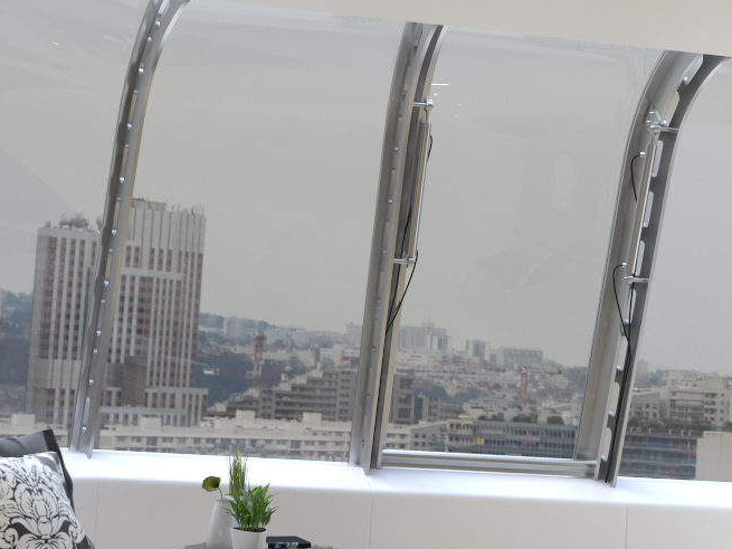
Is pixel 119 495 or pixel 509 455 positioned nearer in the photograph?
pixel 119 495

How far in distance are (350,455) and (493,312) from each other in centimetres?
125

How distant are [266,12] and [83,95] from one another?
109 cm

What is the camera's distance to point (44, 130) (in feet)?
17.3

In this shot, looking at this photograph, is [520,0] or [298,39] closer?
[520,0]

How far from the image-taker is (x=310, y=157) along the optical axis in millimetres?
5753

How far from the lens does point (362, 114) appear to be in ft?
18.8

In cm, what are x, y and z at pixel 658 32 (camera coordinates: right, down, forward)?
(131, -108, 457)

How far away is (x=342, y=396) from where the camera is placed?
6061 millimetres

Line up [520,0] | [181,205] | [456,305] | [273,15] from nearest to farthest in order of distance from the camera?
[520,0] → [273,15] → [181,205] → [456,305]

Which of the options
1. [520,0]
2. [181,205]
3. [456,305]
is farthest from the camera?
[456,305]

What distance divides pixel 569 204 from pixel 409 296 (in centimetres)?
111

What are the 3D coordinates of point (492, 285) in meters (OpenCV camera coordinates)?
(0.77, 0.07, 6.06)

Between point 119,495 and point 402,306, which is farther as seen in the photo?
point 402,306

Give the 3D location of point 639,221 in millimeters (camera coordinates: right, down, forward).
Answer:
(1574, -299, 5803)

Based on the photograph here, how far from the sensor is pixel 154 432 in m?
5.93

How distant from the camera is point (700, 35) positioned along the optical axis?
4.57 m

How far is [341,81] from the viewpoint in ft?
18.5

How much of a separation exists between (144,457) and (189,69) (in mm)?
2232

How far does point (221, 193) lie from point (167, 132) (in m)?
0.46

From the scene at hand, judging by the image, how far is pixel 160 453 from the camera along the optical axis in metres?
5.96

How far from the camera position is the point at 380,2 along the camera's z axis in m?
4.38

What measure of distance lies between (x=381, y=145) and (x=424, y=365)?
1.36 meters
